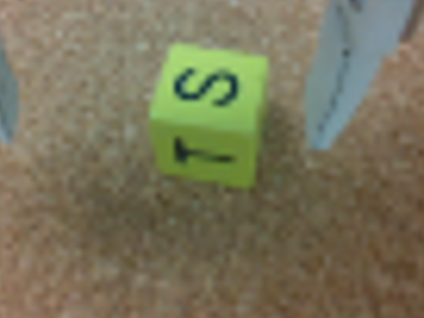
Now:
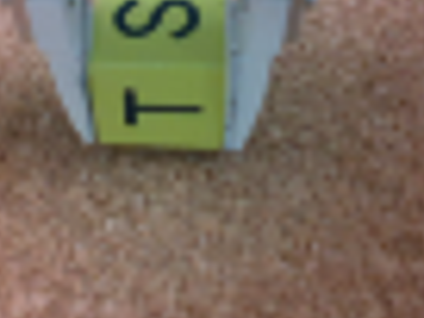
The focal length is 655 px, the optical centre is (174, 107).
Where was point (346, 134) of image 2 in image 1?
[368, 172]
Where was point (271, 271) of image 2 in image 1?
[288, 273]
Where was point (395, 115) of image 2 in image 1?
[413, 162]
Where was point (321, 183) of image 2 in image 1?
[340, 210]
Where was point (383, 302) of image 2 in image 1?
[373, 310]
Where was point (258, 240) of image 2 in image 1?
[282, 247]
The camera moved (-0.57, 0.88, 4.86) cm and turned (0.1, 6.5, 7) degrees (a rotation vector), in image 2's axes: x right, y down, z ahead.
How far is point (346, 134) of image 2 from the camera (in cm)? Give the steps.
Match in image 1: (368, 172)
Lens distortion: small
Corrected for the turn = (368, 172) rotated by (-0.1, -6.5, -7) degrees = (296, 152)
Disparity in x = 296 - 346 = -50 px
Pixels from centre = 296 - 174 = 122 px
Depth = (focal length * move right - pixels from centre * move ahead) / disparity = (655 * (-0.57) - 122 * 4.86) / (-50) = (-373.35 - 592.92) / (-50) = -966.27 / (-50) = 19.3 cm
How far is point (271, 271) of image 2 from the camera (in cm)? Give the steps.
Match in image 1: (288, 273)
Lens distortion: small
Corrected for the turn = (288, 273) rotated by (-0.1, -6.5, -7) degrees = (232, 261)
Disparity in x = 232 - 271 = -39 px
Pixels from centre = 232 - 174 = 58 px
Depth = (focal length * move right - pixels from centre * move ahead) / disparity = (655 * (-0.57) - 58 * 4.86) / (-39) = (-373.35 - 281.88) / (-39) = -655.23 / (-39) = 16.8 cm
